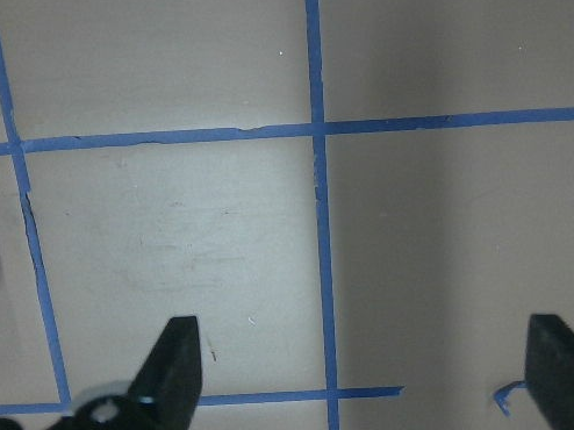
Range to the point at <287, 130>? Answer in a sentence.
The estimated depth of the point at <287, 130> from the camera is 419 millimeters.
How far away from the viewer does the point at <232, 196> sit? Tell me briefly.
The camera depth at the point at <232, 196> is 438 millimeters.
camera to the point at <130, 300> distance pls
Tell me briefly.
The camera depth at the point at <130, 300> is 469 millimeters.
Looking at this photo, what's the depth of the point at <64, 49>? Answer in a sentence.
Looking through the camera, the point at <64, 49> is about 412 millimeters away.
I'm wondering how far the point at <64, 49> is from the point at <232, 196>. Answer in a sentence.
The Euclidean distance from the point at <232, 196> to the point at <64, 49> measures 166 millimeters.
